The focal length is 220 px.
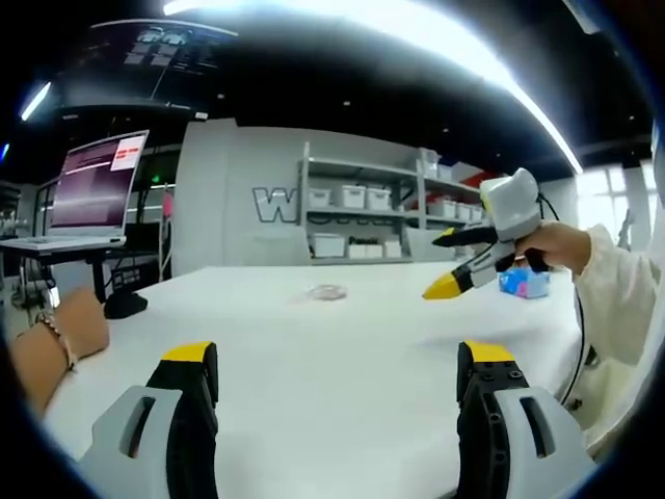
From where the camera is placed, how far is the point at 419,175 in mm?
2779

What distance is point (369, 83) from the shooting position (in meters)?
2.161

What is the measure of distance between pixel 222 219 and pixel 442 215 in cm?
313.9

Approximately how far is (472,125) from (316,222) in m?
3.090

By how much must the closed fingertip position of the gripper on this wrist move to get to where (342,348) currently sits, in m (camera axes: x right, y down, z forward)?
(0.009, 0.071, 0.123)

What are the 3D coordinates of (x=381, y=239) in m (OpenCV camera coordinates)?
(0.696, -0.140, 3.349)

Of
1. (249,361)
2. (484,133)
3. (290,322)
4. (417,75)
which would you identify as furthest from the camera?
(484,133)

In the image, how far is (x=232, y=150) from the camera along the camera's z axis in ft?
8.657

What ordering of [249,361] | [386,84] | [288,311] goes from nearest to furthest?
[249,361], [288,311], [386,84]

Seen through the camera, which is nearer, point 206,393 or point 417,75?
point 206,393

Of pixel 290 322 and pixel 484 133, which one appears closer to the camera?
pixel 290 322

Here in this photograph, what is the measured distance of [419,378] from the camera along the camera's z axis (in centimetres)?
17.1

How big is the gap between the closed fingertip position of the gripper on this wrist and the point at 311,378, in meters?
0.093

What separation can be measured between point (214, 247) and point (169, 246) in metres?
0.615

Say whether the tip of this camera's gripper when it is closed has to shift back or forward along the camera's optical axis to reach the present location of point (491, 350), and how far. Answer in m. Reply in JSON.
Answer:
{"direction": "back", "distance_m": 0.044}

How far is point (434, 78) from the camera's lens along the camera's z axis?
1.898m

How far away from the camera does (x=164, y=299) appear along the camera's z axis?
1.238 feet

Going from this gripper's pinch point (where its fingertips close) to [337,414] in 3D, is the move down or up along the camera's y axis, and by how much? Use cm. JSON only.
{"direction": "down", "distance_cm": 7.3}

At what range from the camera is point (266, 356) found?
0.218 meters

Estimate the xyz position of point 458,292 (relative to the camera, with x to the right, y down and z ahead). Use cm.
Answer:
(14.9, 5.4, 23.6)

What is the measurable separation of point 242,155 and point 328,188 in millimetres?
1339

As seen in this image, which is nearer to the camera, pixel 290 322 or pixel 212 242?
pixel 290 322

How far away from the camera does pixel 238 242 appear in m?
2.678

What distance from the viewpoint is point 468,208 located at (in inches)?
130.34

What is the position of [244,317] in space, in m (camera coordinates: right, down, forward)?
(-0.156, 0.117, 0.339)

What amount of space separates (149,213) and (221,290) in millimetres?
3182

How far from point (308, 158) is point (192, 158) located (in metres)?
1.590
